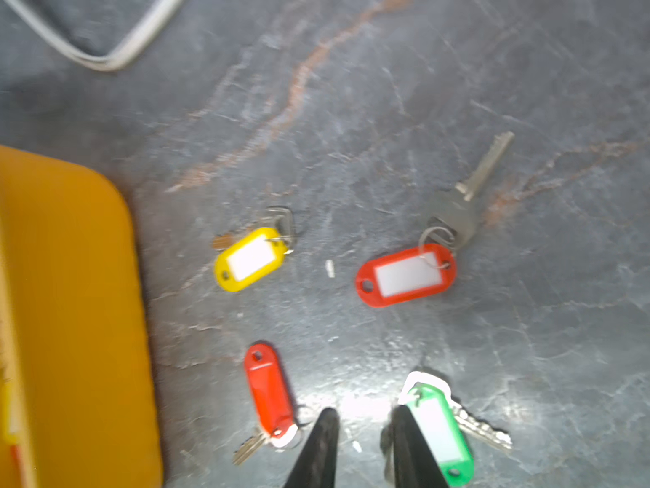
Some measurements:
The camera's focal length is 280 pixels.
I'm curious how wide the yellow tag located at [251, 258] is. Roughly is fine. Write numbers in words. two centimetres
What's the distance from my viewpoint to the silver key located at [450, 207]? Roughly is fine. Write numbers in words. thirteen centimetres
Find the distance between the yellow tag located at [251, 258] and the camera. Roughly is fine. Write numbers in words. fifteen centimetres
